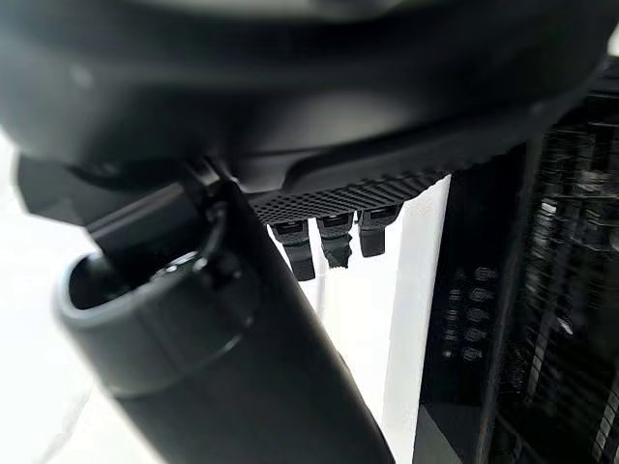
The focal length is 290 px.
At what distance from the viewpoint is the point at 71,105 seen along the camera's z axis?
0.047 meters

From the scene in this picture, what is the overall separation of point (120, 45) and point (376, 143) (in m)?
0.049

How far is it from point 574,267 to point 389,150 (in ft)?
1.498

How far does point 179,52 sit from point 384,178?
5.3cm

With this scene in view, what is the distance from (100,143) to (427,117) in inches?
2.47

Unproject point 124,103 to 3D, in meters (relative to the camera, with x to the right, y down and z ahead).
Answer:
(-0.031, -0.023, 0.049)

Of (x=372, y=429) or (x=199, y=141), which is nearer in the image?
(x=199, y=141)

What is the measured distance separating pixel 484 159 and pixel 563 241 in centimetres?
41.1

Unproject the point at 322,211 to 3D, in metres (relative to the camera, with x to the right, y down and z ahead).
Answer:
(0.005, -0.012, 0.112)

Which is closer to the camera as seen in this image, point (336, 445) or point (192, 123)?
point (192, 123)

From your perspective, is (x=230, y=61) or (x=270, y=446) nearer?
(x=230, y=61)

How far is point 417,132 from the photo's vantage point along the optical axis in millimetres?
63

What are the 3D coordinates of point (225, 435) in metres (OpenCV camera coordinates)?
(-0.018, 0.043, 0.065)

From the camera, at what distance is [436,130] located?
0.204 ft

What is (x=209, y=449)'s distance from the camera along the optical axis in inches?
2.57

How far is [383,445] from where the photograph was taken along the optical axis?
0.296 feet

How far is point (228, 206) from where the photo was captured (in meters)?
0.063

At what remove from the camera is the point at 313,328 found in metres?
0.076

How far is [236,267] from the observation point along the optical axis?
0.197 feet

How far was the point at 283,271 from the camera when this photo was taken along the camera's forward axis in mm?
71
